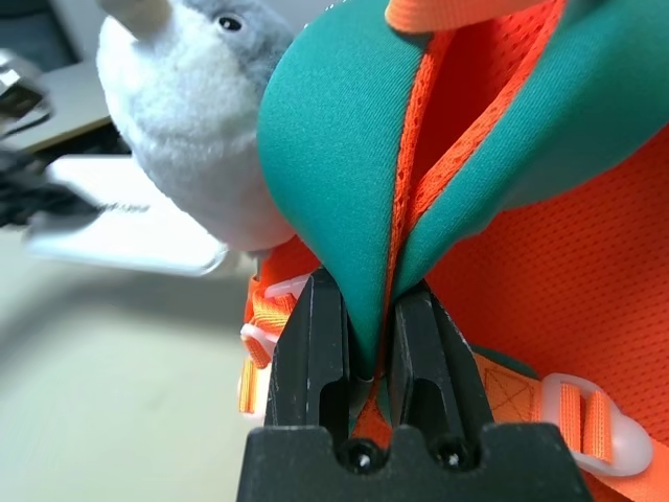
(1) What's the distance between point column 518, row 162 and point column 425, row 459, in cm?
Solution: ~6.2 cm
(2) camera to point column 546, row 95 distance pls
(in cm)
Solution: ~8.3 cm
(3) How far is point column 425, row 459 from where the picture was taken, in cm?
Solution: ~6.1 cm
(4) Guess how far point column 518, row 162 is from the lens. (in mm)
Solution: ~87 mm
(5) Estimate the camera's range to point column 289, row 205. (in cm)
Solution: ~10.6 cm
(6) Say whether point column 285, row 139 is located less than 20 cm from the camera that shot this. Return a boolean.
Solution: true
